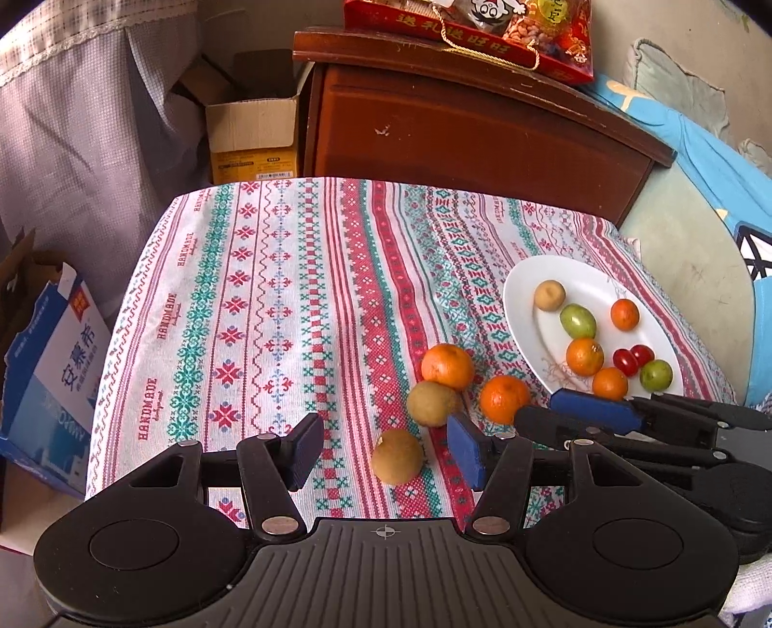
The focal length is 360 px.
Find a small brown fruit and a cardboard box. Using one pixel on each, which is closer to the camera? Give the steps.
Small brown fruit: at (398, 454), depth ~ 17.5 cm
Cardboard box: at (255, 138), depth ~ 40.6 cm
Comparison: 17.5 < 40.6
Closer to the camera: small brown fruit
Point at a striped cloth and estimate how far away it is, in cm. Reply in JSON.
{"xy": [274, 302], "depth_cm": 24.8}
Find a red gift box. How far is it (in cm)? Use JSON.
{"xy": [558, 68], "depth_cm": 40.9}
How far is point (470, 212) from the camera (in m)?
0.369
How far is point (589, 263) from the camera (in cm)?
37.2
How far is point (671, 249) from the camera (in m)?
0.369
